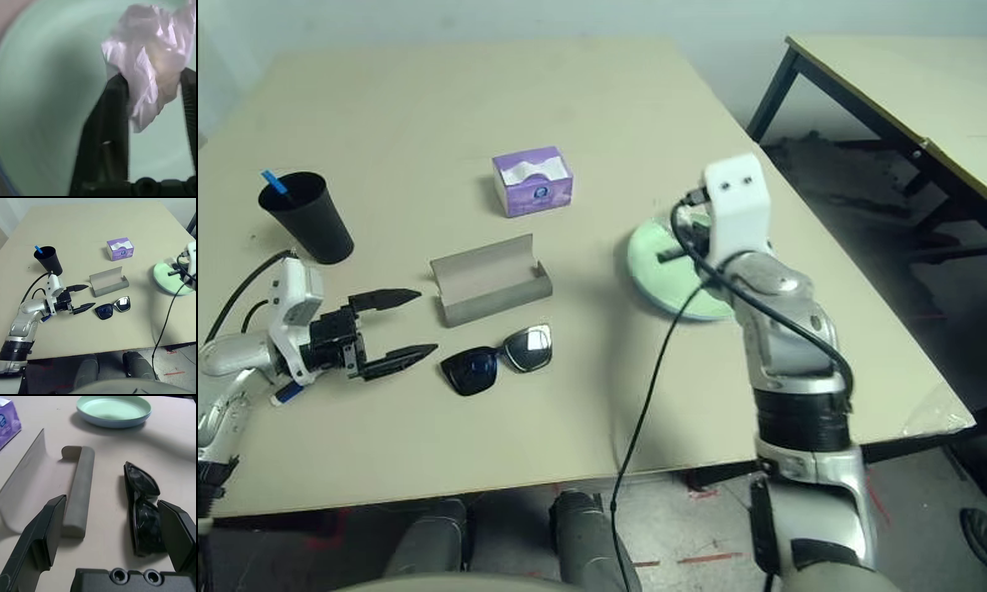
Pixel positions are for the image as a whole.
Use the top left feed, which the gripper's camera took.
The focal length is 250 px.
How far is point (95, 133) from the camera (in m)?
0.084
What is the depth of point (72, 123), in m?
0.177
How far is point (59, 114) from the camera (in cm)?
17.6
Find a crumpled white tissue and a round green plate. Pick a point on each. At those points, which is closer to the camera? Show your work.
Crumpled white tissue: pixel (150, 55), depth ≈ 11.5 cm
Round green plate: pixel (43, 103), depth ≈ 17.5 cm
Compare the depths: 11.5 < 17.5
Closer to the camera: crumpled white tissue
